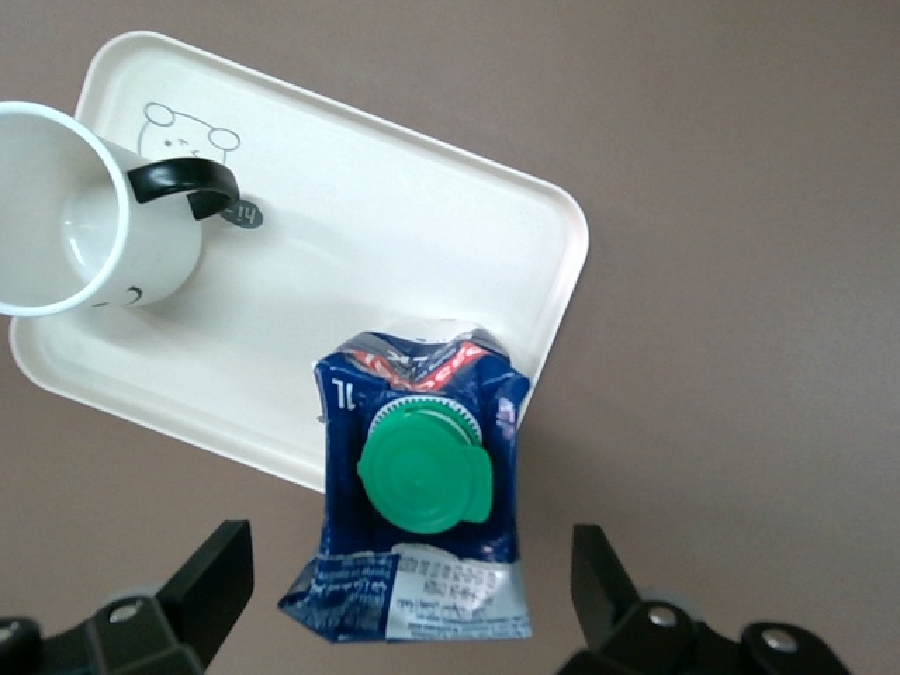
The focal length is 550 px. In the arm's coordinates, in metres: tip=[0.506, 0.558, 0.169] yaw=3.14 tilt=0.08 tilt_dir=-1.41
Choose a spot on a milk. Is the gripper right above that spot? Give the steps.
Milk: at (422, 471)
Going straight down, the gripper lands at: (417, 537)
Offset right in the image ≈ 0.004 m
Offset up in the image ≈ 0.028 m
Image right, in the arm's axes = (cos(yaw), sin(yaw)) = (cos(3.14), sin(3.14)) = (-1.000, 0.002)
Image up, in the arm's axes = (-sin(yaw), cos(yaw)) = (-0.002, -1.000)
Move = offset right × image right + offset up × image up = 0.004 × (-1.000, 0.002) + 0.028 × (-0.002, -1.000) = (-0.004, -0.028) m
New position = tip + move = (0.506, 0.558) + (-0.004, -0.028) = (0.502, 0.530) m
Distance to move = √((-0.004)² + (-0.028)²) = 0.028 m
Lined up (within 0.02 m)? 0.028 ≥ 0.02, so no
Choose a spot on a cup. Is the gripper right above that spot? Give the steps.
Cup: at (71, 211)
Going straight down, the gripper lands at: (417, 537)
Offset right in the image ≈ -0.217 m
Offset up in the image ≈ 0.134 m
Image right, in the arm's axes = (cos(yaw), sin(yaw)) = (cos(3.14), sin(3.14)) = (-1.000, 0.002)
Image up, in the arm's axes = (-sin(yaw), cos(yaw)) = (-0.002, -1.000)
Move = offset right × image right + offset up × image up = -0.217 × (-1.000, 0.002) + 0.134 × (-0.002, -1.000) = (0.217, -0.134) m
New position = tip + move = (0.506, 0.558) + (0.217, -0.134) = (0.723, 0.424) m
Distance to move = √(0.217² + (-0.134)²) = 0.255 m
Lined up (within 0.02 m)? 0.255 ≥ 0.02, so no
